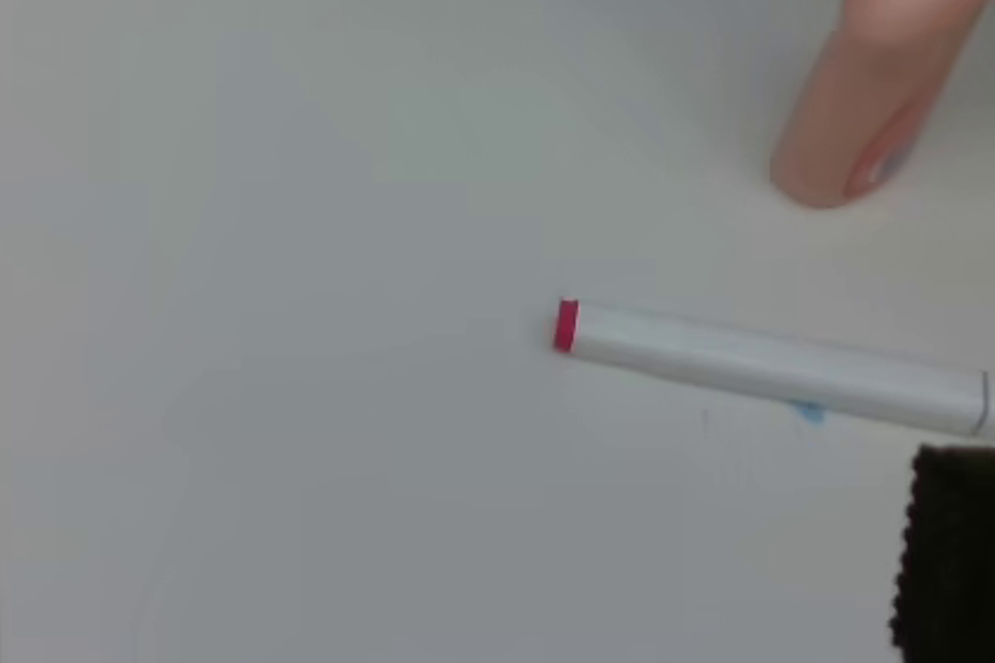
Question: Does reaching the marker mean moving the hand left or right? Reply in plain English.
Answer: The side of the gripper that the marker is on is the right.

